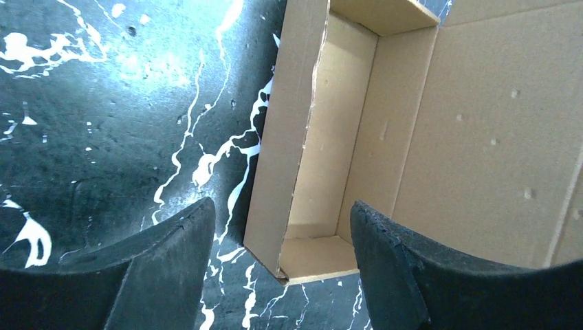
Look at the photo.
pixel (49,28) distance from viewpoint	12.8 centimeters
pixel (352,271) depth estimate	20.1 centimeters
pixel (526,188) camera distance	15.3 centimeters
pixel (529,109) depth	15.4 centimeters
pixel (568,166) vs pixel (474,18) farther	pixel (474,18)
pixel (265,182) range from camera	18.8 centimeters
